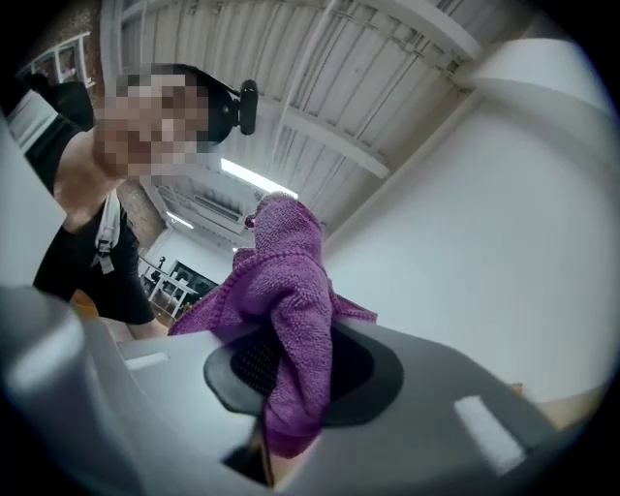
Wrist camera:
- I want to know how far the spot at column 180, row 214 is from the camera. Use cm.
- 378.1 cm
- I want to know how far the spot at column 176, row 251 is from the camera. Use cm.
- 355.9 cm
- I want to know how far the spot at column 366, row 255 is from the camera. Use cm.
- 141.8 cm
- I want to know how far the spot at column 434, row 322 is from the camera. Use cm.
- 54.7 cm
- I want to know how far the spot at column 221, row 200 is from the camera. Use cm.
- 305.4 cm
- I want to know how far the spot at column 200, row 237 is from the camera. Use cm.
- 395.6 cm
